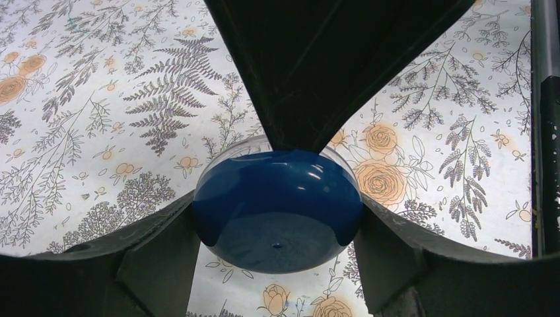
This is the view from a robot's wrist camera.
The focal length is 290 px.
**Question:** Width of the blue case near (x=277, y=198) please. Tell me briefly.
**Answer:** My estimate is 0.073 meters.

